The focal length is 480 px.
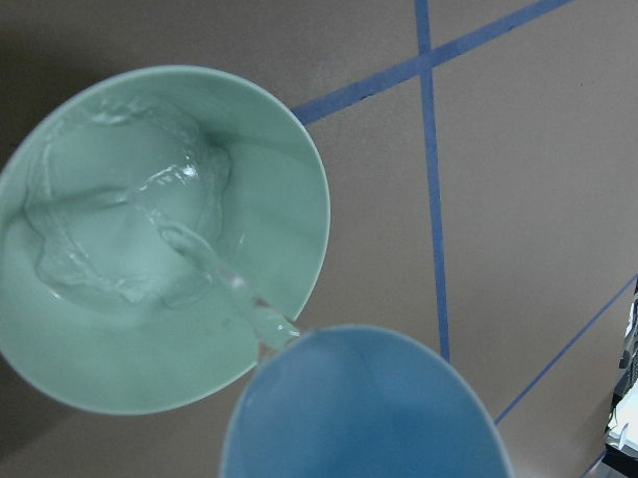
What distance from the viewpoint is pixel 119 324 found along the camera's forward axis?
0.639 ft

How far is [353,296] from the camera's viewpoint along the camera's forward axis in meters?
0.304

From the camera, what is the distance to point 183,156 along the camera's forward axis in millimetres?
194

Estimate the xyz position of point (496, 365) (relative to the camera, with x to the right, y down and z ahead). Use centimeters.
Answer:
(18.3, 13.0, 49.7)

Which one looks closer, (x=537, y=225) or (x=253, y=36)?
(x=253, y=36)

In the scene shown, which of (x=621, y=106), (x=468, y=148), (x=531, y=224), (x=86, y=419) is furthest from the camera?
(x=621, y=106)

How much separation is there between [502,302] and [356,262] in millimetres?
222

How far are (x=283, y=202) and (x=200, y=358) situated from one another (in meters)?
0.073

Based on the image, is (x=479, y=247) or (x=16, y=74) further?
(x=479, y=247)

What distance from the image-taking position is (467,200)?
1.141ft

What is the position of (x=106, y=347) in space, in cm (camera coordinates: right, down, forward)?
(-8.1, 4.1, 18.4)

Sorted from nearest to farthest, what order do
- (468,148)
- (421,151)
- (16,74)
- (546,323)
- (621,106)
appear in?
(16,74)
(421,151)
(468,148)
(621,106)
(546,323)

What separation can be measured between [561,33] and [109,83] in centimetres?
32.9

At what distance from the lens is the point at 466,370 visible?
0.453 meters

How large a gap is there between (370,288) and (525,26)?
20.3 cm

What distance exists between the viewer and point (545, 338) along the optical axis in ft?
1.848

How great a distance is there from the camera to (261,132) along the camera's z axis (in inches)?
7.23

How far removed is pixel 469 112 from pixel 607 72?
195mm

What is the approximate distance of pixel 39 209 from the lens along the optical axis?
16.7 centimetres

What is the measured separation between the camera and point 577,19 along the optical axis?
0.355m

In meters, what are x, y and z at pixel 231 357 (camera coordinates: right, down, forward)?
(-0.035, 0.048, 0.196)

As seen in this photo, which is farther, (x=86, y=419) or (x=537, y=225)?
(x=537, y=225)

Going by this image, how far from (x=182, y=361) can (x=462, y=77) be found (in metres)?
0.230
